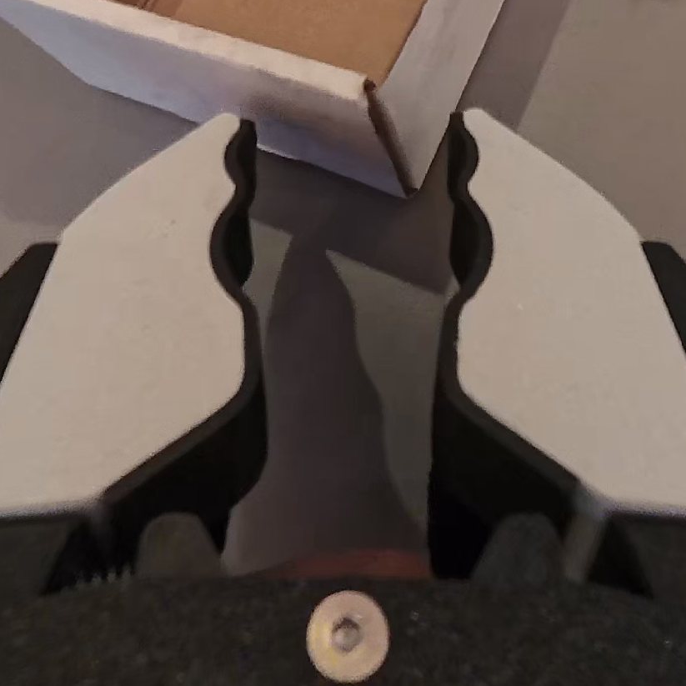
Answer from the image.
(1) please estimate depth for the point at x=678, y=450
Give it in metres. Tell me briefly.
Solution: It's roughly 0.070 m from the lens.
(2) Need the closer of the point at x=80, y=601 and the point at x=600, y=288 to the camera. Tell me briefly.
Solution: Pretty sure it's the point at x=80, y=601.
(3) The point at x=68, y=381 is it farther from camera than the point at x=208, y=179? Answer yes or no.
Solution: No
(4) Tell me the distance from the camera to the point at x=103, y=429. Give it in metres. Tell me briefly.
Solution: 0.073 m from the camera.
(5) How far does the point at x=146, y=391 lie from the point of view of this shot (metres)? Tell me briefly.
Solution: Somewhere near 0.076 m.
